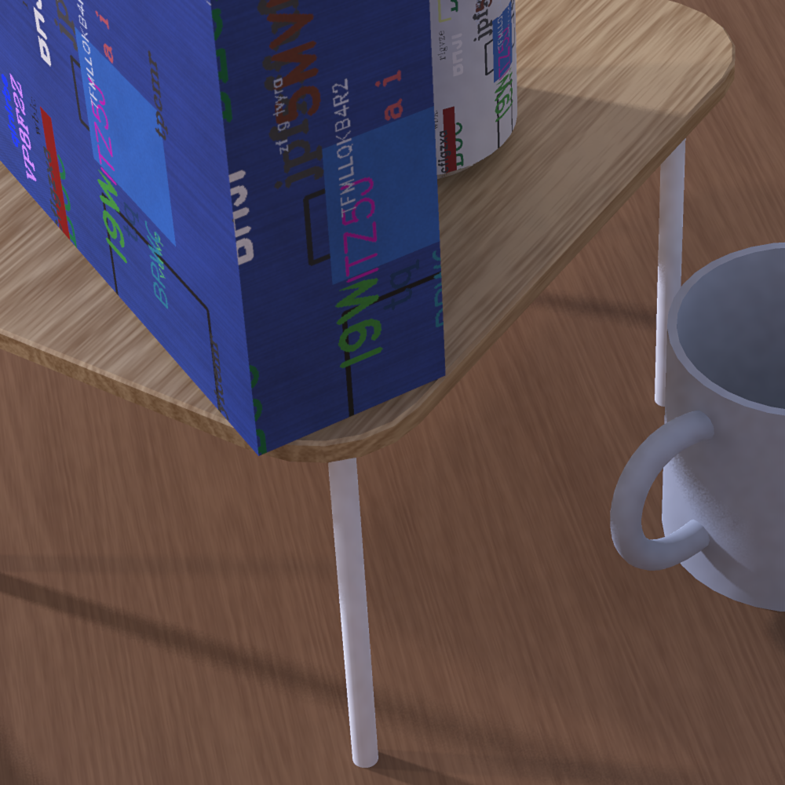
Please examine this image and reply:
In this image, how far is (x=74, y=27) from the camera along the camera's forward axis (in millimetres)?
706

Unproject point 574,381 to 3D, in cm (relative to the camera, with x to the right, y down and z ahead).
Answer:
(6.6, -0.4, 95.4)

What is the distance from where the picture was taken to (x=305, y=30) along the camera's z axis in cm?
63.4

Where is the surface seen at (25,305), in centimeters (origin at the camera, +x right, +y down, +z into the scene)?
(-10.6, -2.5, 76.1)

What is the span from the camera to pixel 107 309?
75.8cm

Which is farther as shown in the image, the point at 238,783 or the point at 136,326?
the point at 238,783

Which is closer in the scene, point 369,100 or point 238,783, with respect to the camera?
point 369,100

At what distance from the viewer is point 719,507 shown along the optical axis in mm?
846

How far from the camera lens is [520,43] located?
0.853 metres

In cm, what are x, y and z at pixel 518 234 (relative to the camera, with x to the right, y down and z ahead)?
(3.7, -4.6, 77.6)

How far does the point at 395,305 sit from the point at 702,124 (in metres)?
0.399

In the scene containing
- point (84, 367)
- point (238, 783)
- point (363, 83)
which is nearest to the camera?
point (363, 83)

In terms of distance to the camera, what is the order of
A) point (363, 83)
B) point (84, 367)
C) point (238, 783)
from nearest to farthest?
1. point (363, 83)
2. point (84, 367)
3. point (238, 783)

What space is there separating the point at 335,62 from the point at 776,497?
0.256 metres

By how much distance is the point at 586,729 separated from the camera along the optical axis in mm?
827

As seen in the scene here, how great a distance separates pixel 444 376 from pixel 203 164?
0.108 meters

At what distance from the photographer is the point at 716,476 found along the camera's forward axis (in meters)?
0.838

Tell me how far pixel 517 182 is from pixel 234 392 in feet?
0.449

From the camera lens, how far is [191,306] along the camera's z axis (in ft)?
2.325

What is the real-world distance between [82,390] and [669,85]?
25.8 cm

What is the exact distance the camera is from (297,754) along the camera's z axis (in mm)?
825

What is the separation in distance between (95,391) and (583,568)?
0.199 metres

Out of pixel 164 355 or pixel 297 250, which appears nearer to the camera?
pixel 297 250
